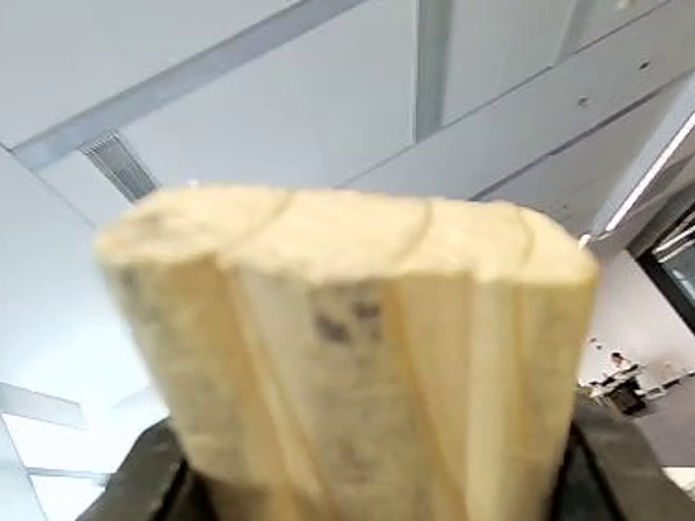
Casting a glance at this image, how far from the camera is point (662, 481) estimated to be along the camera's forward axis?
59 millimetres

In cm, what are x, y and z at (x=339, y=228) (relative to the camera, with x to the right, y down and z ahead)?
(-0.1, -0.3, 6.3)

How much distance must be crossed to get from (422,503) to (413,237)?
0.03 meters

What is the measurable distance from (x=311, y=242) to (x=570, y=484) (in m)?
0.04

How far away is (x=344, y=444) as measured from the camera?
2.49 inches

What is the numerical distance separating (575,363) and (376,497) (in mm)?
29

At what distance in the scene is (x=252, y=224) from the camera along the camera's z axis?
0.06m

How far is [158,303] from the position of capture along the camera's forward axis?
0.201 ft

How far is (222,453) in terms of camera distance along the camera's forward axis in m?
0.07

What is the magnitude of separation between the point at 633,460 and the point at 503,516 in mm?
17

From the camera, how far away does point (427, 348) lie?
5.9cm

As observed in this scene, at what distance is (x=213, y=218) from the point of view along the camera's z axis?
2.52 inches

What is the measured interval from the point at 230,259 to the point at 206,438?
0.02 metres

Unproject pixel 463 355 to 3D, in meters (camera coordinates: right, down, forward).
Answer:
(0.013, 0.010, 0.059)

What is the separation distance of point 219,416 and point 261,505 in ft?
0.04

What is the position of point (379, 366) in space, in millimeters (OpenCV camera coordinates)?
(3, 12, 60)

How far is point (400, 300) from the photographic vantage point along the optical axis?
58 mm

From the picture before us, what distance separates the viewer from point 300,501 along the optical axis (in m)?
0.07
